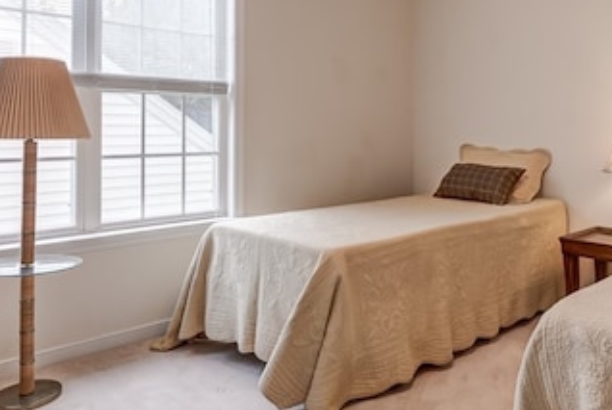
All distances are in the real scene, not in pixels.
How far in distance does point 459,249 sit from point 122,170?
180 cm

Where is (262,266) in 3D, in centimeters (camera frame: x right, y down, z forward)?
(-18, 27, 278)

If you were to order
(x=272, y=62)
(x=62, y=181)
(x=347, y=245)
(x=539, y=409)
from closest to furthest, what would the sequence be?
1. (x=539, y=409)
2. (x=347, y=245)
3. (x=62, y=181)
4. (x=272, y=62)

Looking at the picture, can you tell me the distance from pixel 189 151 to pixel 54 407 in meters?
1.44

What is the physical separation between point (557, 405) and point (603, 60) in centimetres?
260

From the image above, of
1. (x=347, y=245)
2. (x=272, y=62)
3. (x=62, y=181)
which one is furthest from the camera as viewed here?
(x=272, y=62)

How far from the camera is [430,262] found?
2.76 m

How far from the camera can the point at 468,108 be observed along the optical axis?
13.7 feet

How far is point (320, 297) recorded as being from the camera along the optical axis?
2.44m

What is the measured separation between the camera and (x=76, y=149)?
3.03 meters

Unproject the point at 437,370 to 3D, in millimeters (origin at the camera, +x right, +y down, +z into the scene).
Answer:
(631, 764, 2785)

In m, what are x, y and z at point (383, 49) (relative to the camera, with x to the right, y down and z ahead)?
(0.60, -1.20, 4.29)

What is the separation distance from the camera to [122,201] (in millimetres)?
3212

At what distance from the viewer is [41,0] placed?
9.29 feet

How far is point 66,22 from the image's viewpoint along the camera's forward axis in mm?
2920

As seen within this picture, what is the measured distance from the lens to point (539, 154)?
3751 millimetres

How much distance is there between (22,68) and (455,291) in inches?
84.8

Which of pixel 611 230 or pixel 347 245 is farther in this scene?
pixel 611 230

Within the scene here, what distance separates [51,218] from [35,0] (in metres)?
1.04

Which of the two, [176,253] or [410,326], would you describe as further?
[176,253]

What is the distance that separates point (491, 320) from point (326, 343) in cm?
112

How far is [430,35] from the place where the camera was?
437 centimetres
